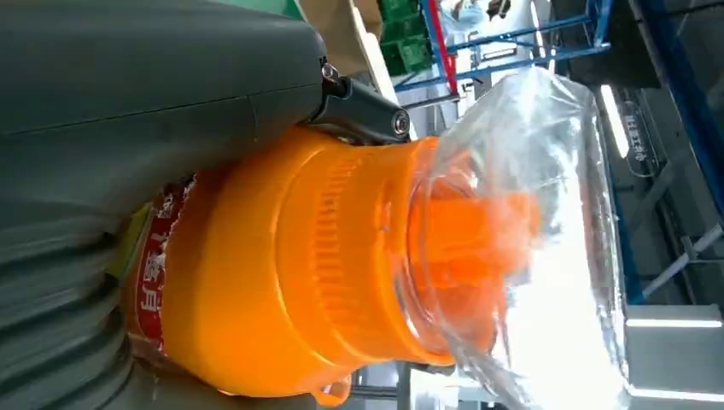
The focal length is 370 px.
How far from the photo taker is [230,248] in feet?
0.38
